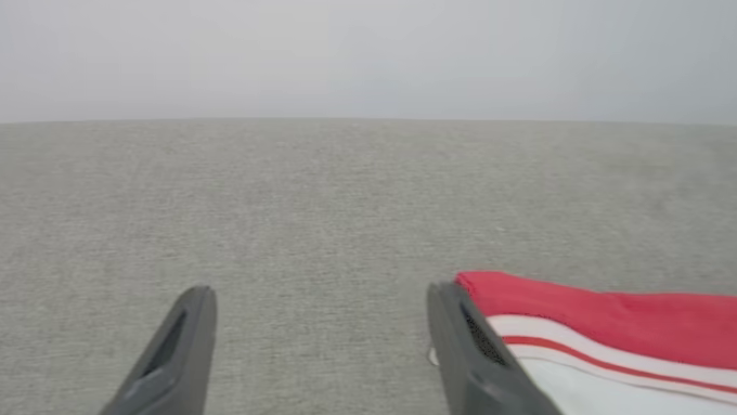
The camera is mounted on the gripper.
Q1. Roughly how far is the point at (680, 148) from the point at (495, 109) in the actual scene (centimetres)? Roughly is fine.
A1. 25 cm

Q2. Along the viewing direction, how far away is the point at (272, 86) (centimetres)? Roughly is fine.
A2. 56 cm

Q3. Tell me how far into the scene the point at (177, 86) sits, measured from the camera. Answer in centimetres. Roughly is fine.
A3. 54 cm

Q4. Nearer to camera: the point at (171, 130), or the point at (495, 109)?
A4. The point at (171, 130)

